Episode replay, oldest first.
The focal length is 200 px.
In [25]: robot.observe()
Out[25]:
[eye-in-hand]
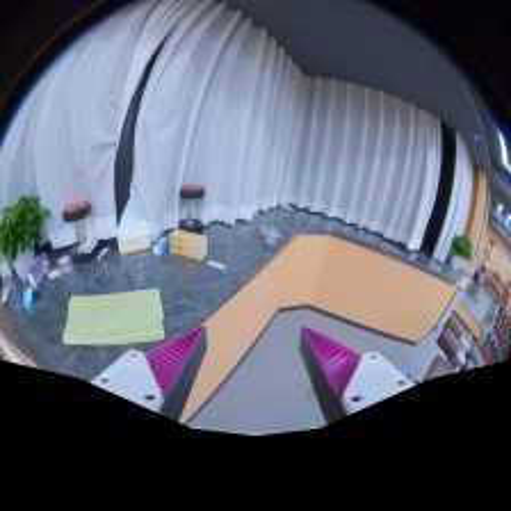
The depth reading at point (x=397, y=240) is sixty-seven inches.
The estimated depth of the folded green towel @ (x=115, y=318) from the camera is eighteen inches.
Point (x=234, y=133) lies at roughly forty inches from the camera.
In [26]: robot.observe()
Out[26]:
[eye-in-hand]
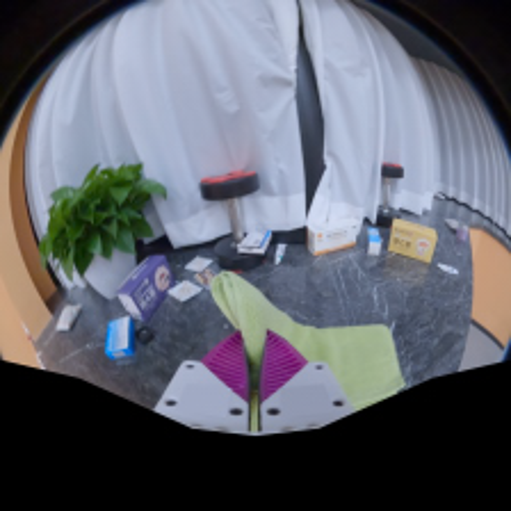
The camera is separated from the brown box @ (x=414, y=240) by nineteen inches.
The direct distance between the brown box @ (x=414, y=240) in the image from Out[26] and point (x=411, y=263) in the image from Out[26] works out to three inches.
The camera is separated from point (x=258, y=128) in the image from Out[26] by seventeen inches.
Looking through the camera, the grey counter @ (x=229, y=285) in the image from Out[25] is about twenty-nine inches away.
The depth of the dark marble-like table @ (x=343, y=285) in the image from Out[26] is eighteen inches.
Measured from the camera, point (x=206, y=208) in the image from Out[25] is forty-six inches away.
